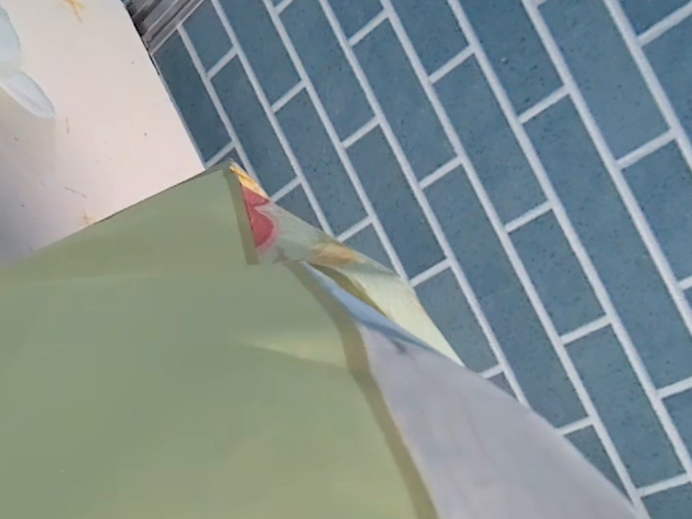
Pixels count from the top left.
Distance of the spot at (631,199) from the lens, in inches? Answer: About 21 inches from the camera.
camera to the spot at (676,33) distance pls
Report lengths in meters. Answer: 0.53 meters.
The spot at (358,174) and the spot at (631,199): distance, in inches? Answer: Just about 8 inches.
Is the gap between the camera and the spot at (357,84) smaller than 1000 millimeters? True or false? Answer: true
